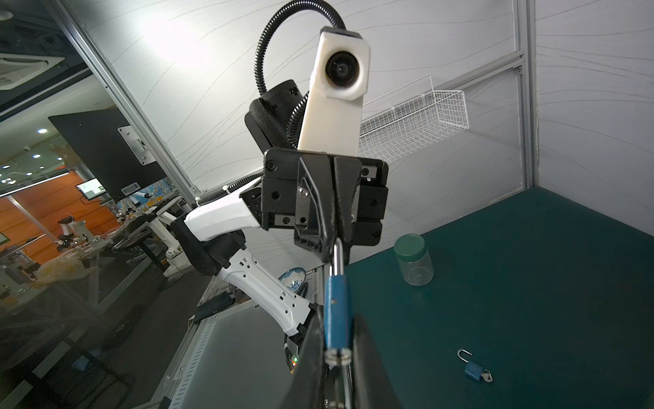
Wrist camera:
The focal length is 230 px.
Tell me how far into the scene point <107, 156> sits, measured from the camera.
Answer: 62.6 cm
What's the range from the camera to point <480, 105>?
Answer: 68.5 cm
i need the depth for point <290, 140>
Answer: 23.3 cm
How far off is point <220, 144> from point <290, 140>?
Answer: 52.1 cm
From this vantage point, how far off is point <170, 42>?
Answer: 55.8 cm
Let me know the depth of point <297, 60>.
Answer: 60.0 cm
